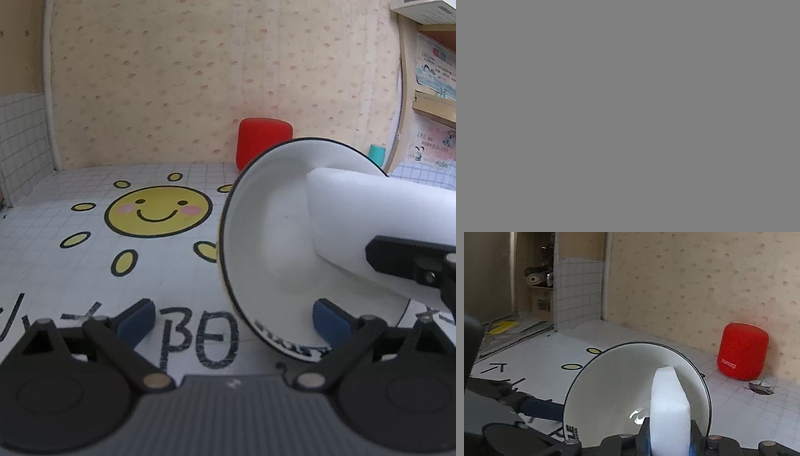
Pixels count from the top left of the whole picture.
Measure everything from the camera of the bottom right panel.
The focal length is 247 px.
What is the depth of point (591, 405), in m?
0.175
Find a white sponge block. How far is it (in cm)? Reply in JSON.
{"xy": [669, 411], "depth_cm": 9.8}
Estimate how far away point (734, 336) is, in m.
0.365
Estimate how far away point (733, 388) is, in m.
0.356
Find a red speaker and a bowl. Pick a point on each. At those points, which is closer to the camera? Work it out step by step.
Red speaker: at (742, 352), depth ≈ 36.3 cm
Bowl: at (612, 388), depth ≈ 18.3 cm
Depths: 18.3 < 36.3
Closer to the camera: bowl
